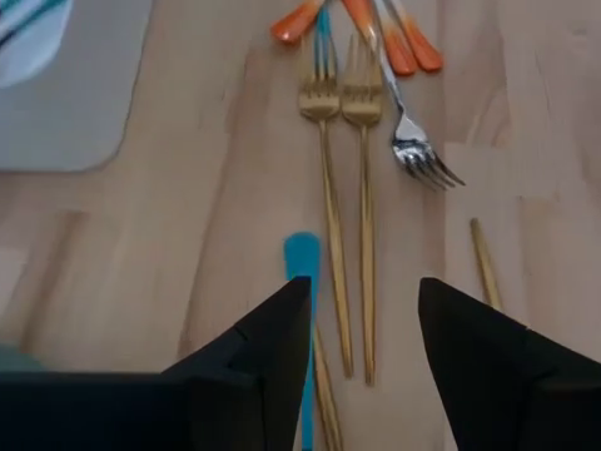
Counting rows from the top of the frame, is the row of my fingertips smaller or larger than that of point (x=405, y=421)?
smaller
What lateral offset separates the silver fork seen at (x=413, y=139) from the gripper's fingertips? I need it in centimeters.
right: 4.0 cm
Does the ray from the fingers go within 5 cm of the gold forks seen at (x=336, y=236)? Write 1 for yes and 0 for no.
1
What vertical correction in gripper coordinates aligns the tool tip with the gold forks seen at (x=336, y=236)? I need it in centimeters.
down: 2.9 cm
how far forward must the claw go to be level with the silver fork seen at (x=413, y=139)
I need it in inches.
6.7 in
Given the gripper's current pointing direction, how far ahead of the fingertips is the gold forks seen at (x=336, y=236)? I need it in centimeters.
12.3 cm
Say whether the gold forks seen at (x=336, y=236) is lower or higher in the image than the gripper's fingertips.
higher
